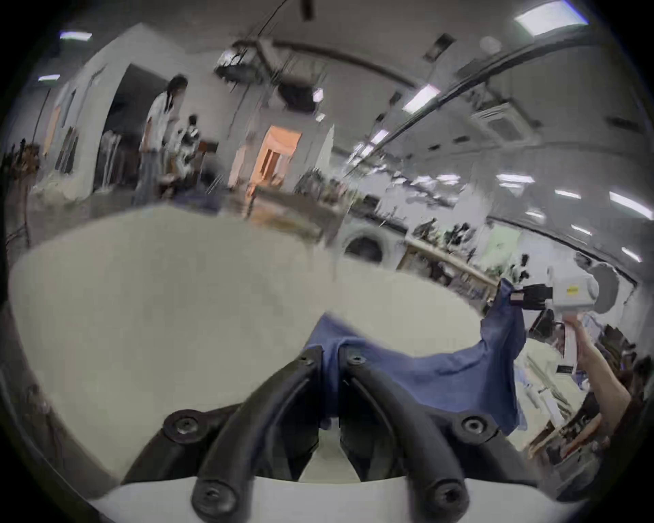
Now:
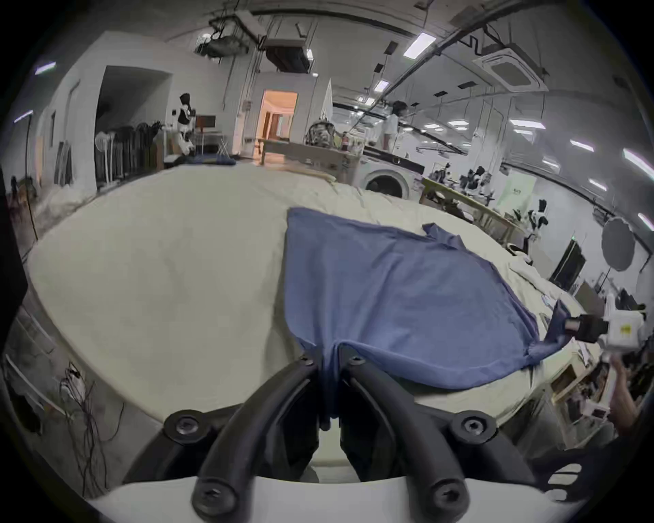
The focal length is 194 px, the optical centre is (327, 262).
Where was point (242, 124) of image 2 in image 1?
[242, 157]
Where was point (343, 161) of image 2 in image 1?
[329, 216]
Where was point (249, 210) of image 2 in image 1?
[214, 289]
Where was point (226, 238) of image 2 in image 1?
[186, 325]
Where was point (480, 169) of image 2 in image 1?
[465, 225]
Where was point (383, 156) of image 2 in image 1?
[367, 216]
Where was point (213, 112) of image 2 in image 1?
[216, 139]
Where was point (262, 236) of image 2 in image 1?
[220, 327]
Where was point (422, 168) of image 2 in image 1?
[406, 230]
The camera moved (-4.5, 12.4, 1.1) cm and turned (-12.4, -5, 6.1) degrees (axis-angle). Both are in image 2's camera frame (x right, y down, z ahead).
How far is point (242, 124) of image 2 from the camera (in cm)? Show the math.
Same point in image 1: (242, 157)
Lens distortion: too large to triangulate
Depth ≈ 467.9 cm
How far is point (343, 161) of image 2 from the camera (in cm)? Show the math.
Same point in image 1: (329, 216)
Lens distortion: too large to triangulate
Depth ≈ 156.5 cm
